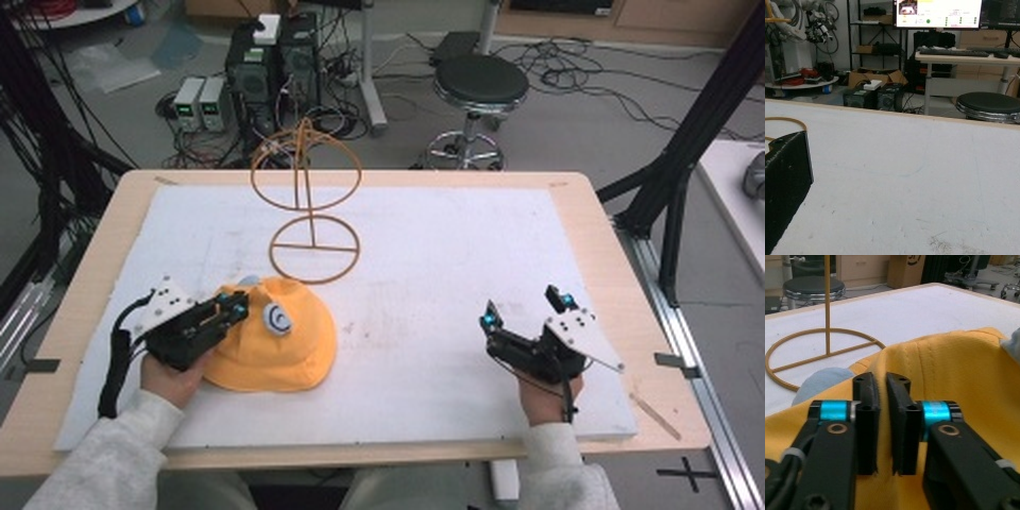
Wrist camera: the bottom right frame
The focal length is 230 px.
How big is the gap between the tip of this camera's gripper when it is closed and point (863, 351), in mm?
207

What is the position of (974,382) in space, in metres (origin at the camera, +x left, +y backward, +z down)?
(-0.053, -0.162, 0.000)

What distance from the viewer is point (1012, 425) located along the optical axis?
15.5cm

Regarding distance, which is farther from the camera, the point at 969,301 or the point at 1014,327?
the point at 969,301

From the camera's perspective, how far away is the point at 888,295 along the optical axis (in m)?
0.545

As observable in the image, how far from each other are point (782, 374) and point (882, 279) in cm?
315.9

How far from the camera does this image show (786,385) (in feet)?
0.745

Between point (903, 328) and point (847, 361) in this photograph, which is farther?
point (903, 328)

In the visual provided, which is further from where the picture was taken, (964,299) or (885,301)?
(964,299)

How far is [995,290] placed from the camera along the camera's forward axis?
130.56 inches

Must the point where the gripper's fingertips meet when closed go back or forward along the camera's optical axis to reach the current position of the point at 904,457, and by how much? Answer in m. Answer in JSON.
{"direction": "back", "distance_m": 0.031}

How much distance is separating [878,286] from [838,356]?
9.949 ft

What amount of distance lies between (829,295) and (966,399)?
0.592 ft

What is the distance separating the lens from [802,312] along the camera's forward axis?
0.402m

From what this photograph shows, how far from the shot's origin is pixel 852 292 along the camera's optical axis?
9.109 feet

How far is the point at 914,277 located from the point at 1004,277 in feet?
5.841

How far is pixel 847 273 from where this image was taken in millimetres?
2735

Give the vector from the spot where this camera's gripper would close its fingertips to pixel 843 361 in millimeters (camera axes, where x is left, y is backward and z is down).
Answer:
(54, -170, -33)

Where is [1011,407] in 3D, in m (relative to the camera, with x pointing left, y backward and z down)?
(-0.075, -0.162, 0.016)

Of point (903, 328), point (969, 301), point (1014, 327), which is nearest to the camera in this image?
point (903, 328)

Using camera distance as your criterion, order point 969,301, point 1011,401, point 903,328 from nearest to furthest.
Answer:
point 1011,401
point 903,328
point 969,301

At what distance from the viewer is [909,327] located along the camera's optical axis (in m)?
0.398

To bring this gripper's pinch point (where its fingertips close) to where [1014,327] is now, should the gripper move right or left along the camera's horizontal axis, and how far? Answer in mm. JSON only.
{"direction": "right", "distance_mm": 224}

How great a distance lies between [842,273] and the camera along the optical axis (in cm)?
268.3

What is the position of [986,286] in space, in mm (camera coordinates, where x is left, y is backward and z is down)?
(-1295, -3446, -1348)

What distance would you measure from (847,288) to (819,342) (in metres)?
2.791

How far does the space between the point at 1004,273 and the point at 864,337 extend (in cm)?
454.8
